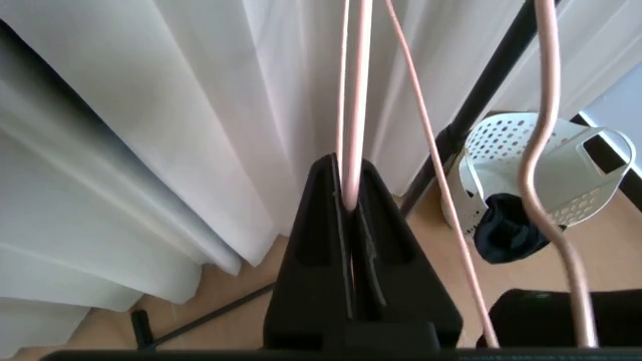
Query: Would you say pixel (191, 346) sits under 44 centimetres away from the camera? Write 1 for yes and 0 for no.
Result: 0
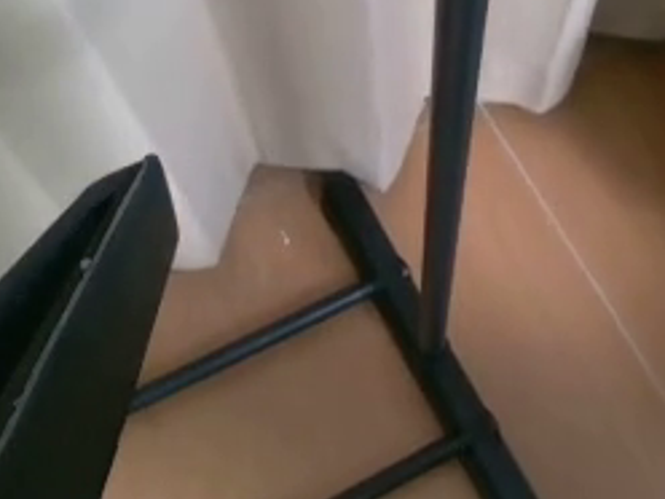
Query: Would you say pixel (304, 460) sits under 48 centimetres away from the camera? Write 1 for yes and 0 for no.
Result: 0
